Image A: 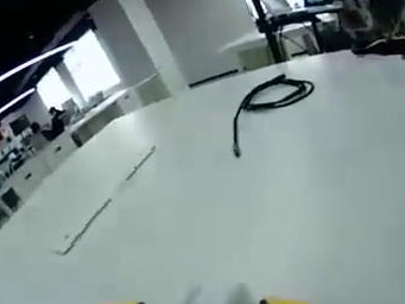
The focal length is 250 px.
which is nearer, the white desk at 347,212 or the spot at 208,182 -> white desk at 347,212
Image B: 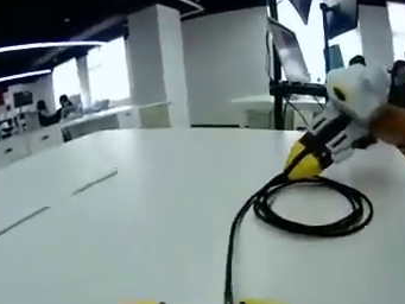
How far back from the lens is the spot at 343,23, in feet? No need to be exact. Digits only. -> 4
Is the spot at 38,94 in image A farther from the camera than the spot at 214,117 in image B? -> yes
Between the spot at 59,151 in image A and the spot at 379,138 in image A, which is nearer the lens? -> spot at 379,138 in image A
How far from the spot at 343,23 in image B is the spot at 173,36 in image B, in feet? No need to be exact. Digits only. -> 13
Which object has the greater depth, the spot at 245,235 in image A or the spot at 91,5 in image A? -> spot at 91,5 in image A
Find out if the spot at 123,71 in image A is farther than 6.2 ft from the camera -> yes
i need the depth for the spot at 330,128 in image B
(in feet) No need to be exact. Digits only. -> 1
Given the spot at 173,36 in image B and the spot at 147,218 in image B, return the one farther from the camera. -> spot at 173,36 in image B
